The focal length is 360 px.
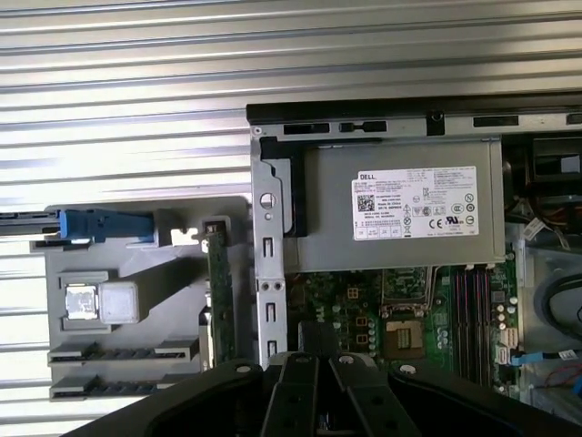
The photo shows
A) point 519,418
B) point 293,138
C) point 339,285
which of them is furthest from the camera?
point 339,285

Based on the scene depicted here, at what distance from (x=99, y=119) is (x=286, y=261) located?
0.290 m

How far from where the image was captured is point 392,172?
0.221m

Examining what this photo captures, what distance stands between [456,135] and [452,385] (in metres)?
0.159

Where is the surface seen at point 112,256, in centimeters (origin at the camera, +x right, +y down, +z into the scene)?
(-18.8, 3.6, 37.5)

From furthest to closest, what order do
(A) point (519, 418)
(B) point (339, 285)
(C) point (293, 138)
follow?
(B) point (339, 285)
(C) point (293, 138)
(A) point (519, 418)

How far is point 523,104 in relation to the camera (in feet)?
0.686

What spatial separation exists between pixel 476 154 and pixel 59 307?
0.412 meters

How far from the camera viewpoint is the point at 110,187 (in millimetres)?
383

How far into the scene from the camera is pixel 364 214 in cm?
22.2

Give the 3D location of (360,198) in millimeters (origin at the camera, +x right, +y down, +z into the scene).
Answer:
(43, -14, 222)

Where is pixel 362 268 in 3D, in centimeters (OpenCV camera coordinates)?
(4.4, 2.8, 22.3)

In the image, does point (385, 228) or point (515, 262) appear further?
point (515, 262)

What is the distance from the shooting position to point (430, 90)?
1.211 feet

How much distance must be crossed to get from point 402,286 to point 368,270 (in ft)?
0.126

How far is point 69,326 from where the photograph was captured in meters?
0.370

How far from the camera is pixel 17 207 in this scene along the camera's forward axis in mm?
385

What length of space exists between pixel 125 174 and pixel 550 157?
376 millimetres

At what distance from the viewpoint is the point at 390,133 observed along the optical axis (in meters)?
0.211

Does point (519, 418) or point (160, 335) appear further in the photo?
point (160, 335)

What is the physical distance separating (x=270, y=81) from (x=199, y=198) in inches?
5.63

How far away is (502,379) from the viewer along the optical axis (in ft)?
1.188

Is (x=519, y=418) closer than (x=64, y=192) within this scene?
Yes
